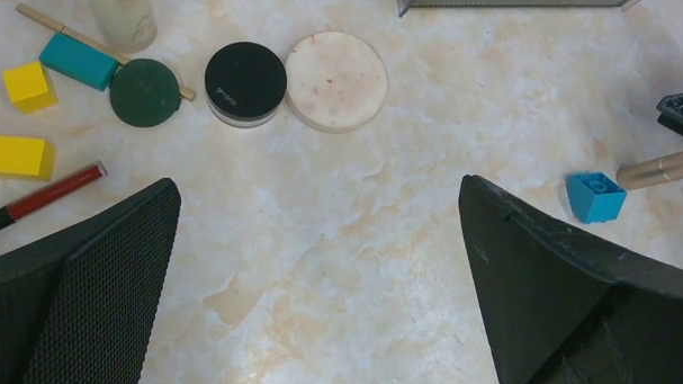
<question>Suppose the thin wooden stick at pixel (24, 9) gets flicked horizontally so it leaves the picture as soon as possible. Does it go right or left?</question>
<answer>left</answer>
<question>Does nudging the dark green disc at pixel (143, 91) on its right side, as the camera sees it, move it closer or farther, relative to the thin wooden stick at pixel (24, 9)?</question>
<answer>closer</answer>
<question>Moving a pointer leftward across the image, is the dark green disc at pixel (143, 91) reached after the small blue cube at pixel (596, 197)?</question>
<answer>yes</answer>
